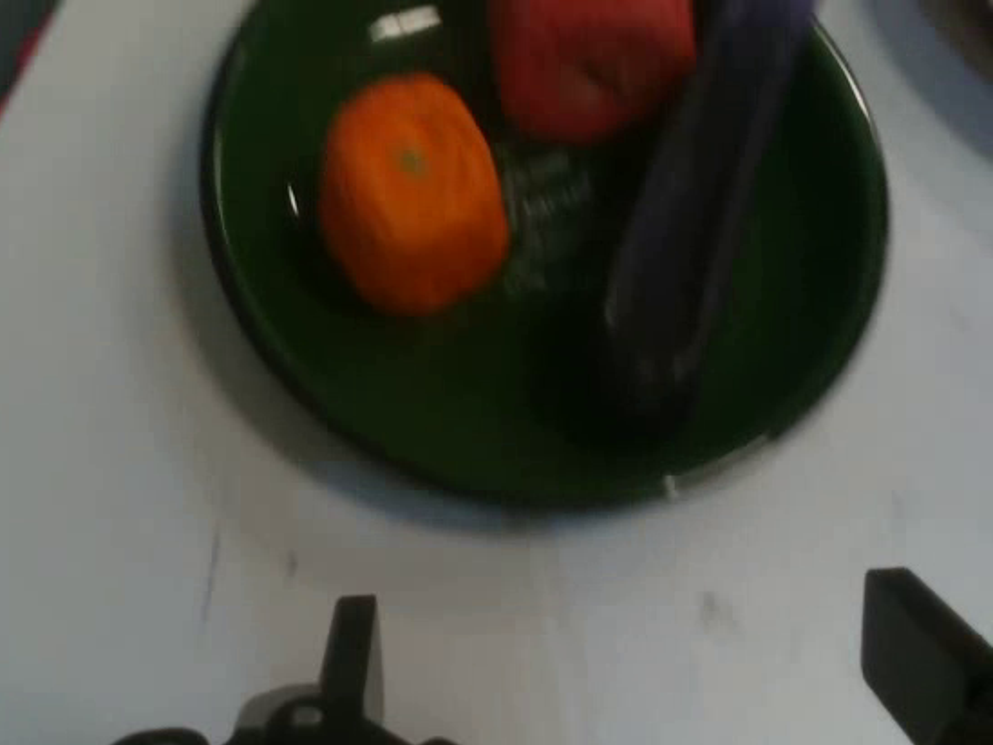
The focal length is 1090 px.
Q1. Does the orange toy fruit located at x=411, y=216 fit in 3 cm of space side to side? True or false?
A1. False.

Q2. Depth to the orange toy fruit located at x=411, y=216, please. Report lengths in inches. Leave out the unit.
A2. 12.8

